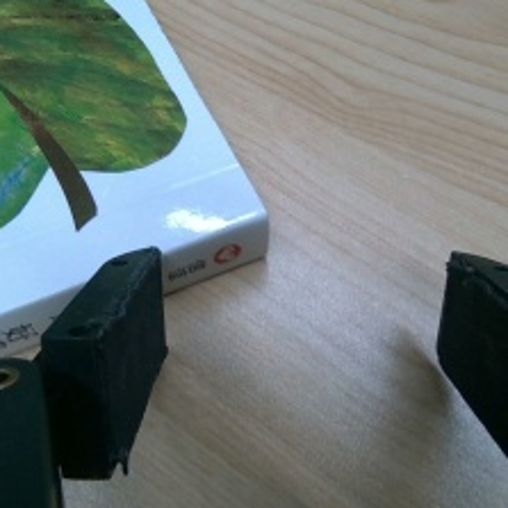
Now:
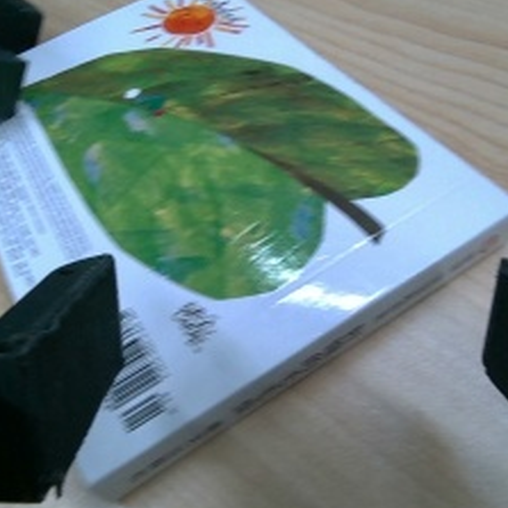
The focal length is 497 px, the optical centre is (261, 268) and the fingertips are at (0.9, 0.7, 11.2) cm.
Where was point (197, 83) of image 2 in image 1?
out of view
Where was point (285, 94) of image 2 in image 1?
[78, 31]
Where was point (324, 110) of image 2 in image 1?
[109, 58]
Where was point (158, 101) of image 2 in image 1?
out of view
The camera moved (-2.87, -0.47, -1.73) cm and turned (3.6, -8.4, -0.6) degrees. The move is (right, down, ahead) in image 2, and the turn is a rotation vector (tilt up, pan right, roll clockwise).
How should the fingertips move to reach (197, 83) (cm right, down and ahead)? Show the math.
Match in image 1: out of view, so can't triangulate
Depth: about 17.9 cm
Right of the camera = (x - centre x) * depth / focal length = (197 - 261) * 17.9 / 497 = -2.3 cm
Down from the camera = (y - centre y) * depth / focal length = (83 - 268) * 17.9 / 497 = -6.7 cm
From the fingertips = (right, down, depth) - fingertips = (-2.3, -6.7, 17.9) - (0.9, 0.7, 11.2) = (-3.2, -7.4, 6.7) cm
Is that point where the fingertips would close? no
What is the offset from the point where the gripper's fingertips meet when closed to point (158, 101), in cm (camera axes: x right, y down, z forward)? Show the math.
Match in image 1: out of view, so can't triangulate
Depth: about 17.6 cm
Right of the camera = (x - centre x) * depth / focal length = (158 - 261) * 17.6 / 497 = -3.6 cm
Down from the camera = (y - centre y) * depth / focal length = (101 - 268) * 17.6 / 497 = -5.9 cm
From the fingertips = (right, down, depth) - fingertips = (-3.6, -5.9, 17.6) - (0.9, 0.7, 11.2) = (-4.5, -6.6, 6.4) cm
Is that point where the fingertips would close? no
